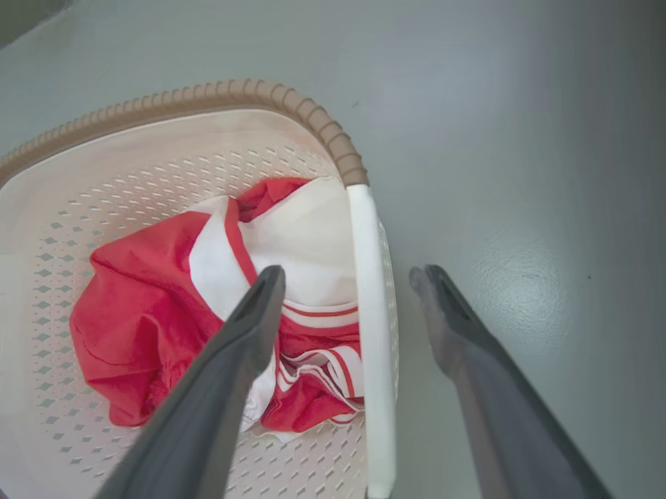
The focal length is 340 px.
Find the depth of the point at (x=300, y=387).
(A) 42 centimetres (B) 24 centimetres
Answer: B
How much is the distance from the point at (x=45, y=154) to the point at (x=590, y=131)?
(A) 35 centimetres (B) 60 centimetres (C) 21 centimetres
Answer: A
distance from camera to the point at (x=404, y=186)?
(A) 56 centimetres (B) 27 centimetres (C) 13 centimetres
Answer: B
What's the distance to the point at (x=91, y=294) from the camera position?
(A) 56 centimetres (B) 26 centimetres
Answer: B
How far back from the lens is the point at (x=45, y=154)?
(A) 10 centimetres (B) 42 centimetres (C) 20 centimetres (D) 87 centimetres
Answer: C
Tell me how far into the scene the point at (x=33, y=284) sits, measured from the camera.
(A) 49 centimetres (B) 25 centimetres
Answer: B
